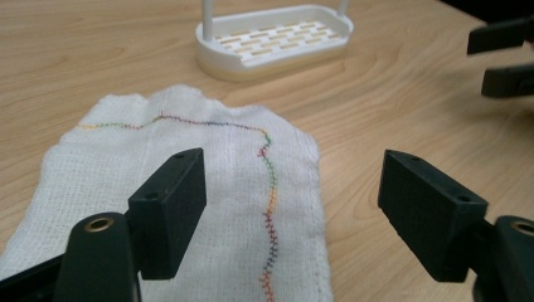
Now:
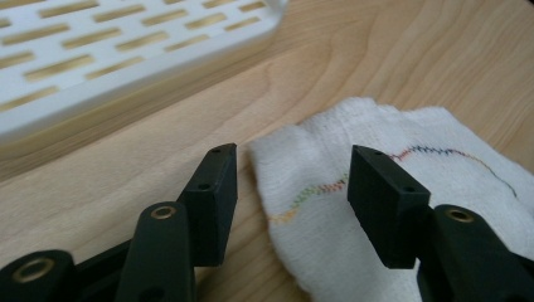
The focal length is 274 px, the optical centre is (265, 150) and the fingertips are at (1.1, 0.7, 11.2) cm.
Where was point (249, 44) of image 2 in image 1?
[333, 50]
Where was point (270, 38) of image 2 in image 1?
[342, 49]
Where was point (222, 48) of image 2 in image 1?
[313, 50]
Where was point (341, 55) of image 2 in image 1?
[382, 60]
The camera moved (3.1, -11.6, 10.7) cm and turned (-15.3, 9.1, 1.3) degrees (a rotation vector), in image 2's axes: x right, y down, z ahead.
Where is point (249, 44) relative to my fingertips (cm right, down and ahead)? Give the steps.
Match in image 1: (333, 50)
Lens distortion: small
Corrected for the turn = (333, 50) rotated by (15.3, -9.1, -1.3) degrees = (291, -41)
Parallax in y = -41 - 44 = -85 px
Pixels from centre = -41 - 150 = -191 px
Depth = (focal length * move down - pixels from centre * move ahead) / parallax = (274 * (-11.6) - (-191) * 10.7) / (-85) = (-3178.4 - (-2043.7)) / (-85) = -1134.7 / (-85) = 13.3 cm
Right of the camera = (x - centre x) * depth / focal length = (249 - 265) * 13.3 / 274 = -0.8 cm
Down from the camera = (y - centre y) * depth / focal length = (44 - 150) * 13.3 / 274 = -5.1 cm
From the fingertips = (right, down, depth) - fingertips = (-0.8, -5.1, 13.3) - (1.1, 0.7, 11.2) = (-1.9, -5.8, 2.1) cm
If I closed now, would that point be between the fingertips? no
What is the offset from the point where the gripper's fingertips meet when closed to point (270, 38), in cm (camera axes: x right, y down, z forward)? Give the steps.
Match in image 1: (342, 49)
Lens distortion: small
Corrected for the turn = (342, 49) rotated by (15.3, -9.1, -1.3) degrees = (301, -42)
Parallax in y = -42 - 38 = -80 px
Pixels from centre = -42 - 150 = -192 px
Depth = (focal length * move down - pixels from centre * move ahead) / parallax = (274 * (-11.6) - (-192) * 10.7) / (-80) = (-3178.4 - (-2054.4)) / (-80) = -1124 / (-80) = 14.1 cm
Right of the camera = (x - centre x) * depth / focal length = (270 - 265) * 14.1 / 274 = 0.3 cm
Down from the camera = (y - centre y) * depth / focal length = (38 - 150) * 14.1 / 274 = -5.8 cm
From the fingertips = (right, down, depth) - fingertips = (0.3, -5.8, 14.1) - (1.1, 0.7, 11.2) = (-0.8, -6.5, 2.9) cm
If I closed now, would that point be between the fingertips? no
